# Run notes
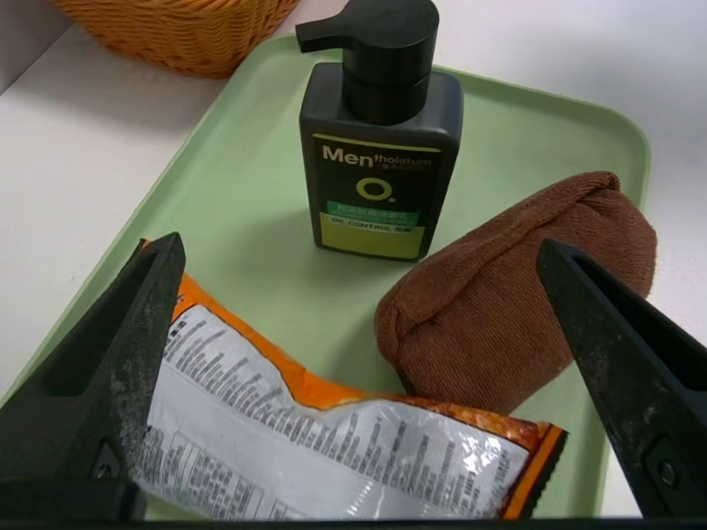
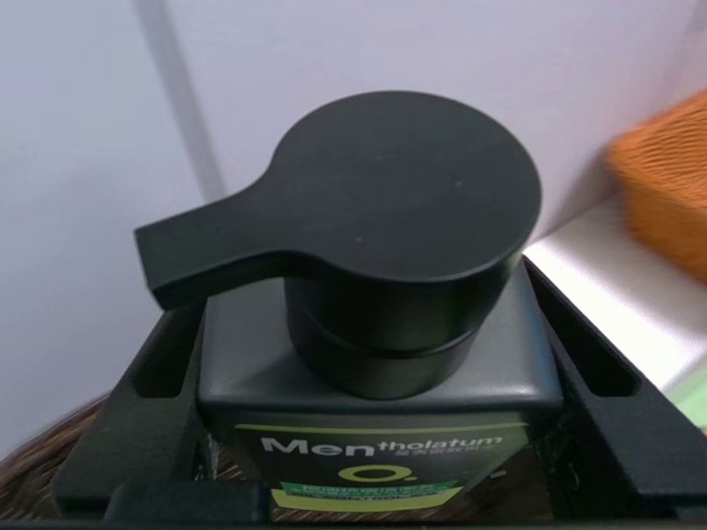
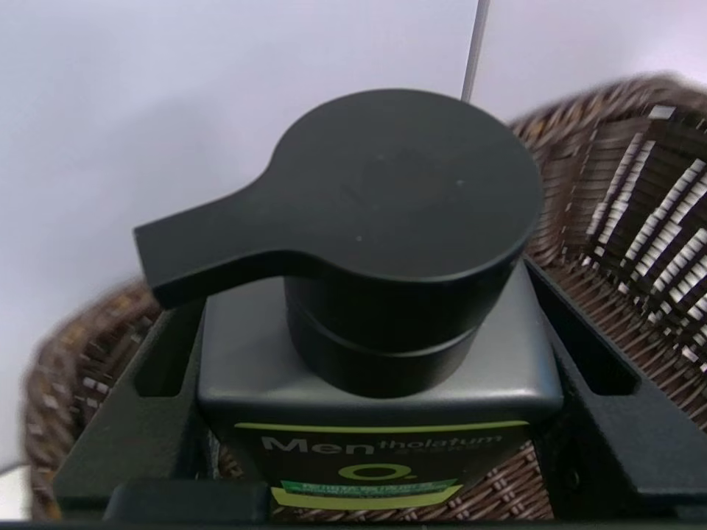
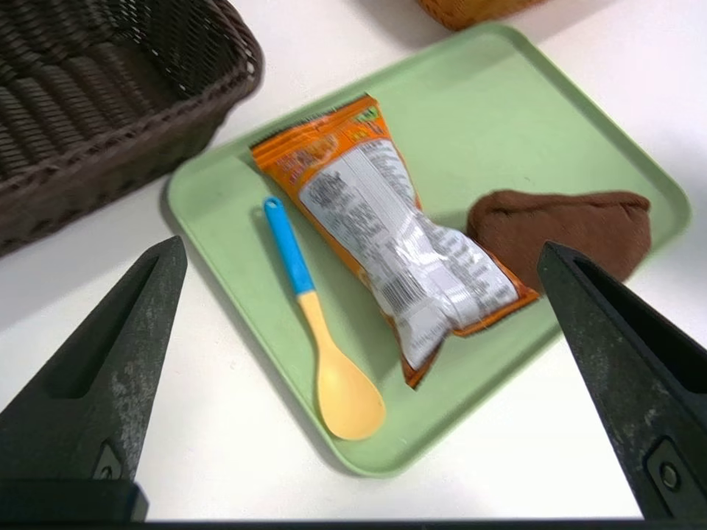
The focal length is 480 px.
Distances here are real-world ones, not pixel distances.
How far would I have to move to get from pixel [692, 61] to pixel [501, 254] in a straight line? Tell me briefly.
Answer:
Roughly 39.4 cm in a straight line.
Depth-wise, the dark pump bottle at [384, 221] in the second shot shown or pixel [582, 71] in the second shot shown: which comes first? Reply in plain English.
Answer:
The dark pump bottle at [384, 221] in the second shot shown, I think.
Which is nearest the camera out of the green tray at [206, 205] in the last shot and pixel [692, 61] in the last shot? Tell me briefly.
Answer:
the green tray at [206, 205] in the last shot
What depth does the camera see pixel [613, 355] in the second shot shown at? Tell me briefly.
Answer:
Close to 9.6 cm.
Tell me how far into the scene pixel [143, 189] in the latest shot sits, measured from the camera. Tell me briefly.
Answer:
Somewhere near 35.3 cm.
